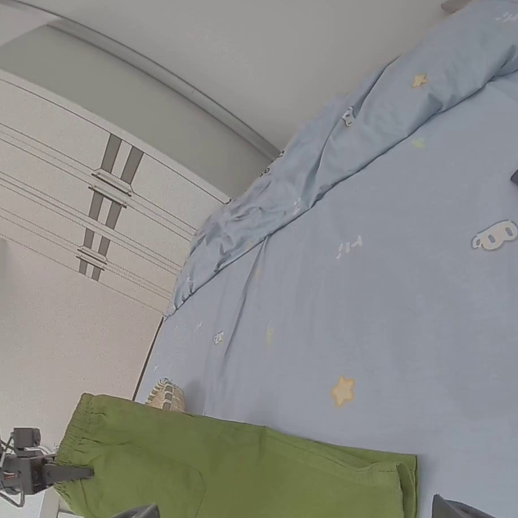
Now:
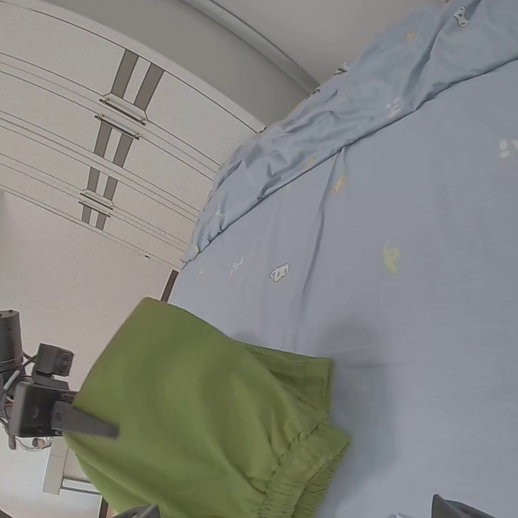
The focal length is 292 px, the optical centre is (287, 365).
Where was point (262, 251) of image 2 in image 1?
[212, 318]
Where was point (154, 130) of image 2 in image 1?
[139, 201]
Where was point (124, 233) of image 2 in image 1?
[117, 284]
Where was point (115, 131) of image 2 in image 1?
[106, 200]
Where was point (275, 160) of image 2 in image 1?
[225, 241]
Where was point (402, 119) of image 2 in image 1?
[302, 215]
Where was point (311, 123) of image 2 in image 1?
[247, 214]
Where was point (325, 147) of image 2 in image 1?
[256, 235]
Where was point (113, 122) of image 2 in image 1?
[104, 192]
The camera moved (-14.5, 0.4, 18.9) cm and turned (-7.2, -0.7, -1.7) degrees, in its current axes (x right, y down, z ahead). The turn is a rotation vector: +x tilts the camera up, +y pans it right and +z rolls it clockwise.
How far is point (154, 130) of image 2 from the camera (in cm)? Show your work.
Same point in image 1: (139, 201)
Lens distortion: too large to triangulate
Depth by eye ≈ 104.3 cm
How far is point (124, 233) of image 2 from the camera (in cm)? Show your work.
Same point in image 1: (117, 284)
Lens distortion: too large to triangulate
Depth by eye ≈ 192.6 cm
